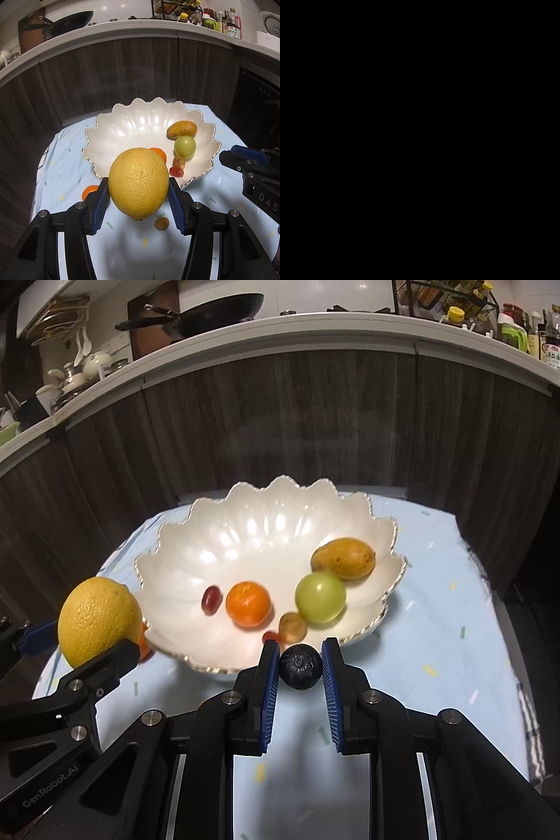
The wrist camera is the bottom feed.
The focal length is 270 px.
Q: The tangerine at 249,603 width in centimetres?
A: 4.6 cm
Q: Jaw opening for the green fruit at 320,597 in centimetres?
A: 4.8 cm
